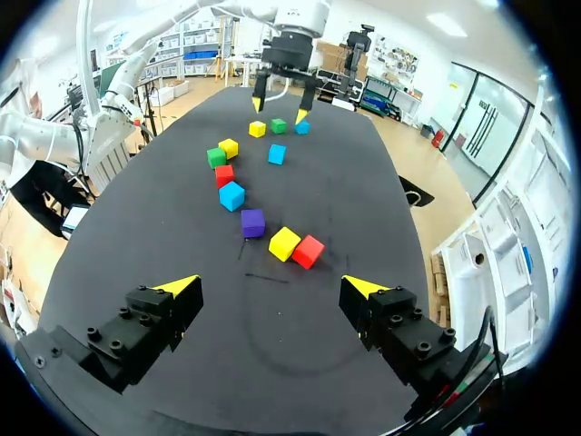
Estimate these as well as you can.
real length of the red cube at x=307, y=252?
A. 26mm B. 41mm
B
the blue cube at x=231, y=193 how wide
A. 119mm B. 39mm C. 22mm D. 68mm
B
depth from camera for the purple cube at x=252, y=217
A. 827mm B. 389mm C. 567mm D. 267mm
D
open gripper how much for the purple cube at x=252, y=217?
A. 15mm B. 32mm
B
How wide must the gripper open to fit around the yellow cube at x=285, y=241?
A. 32mm B. 53mm
A
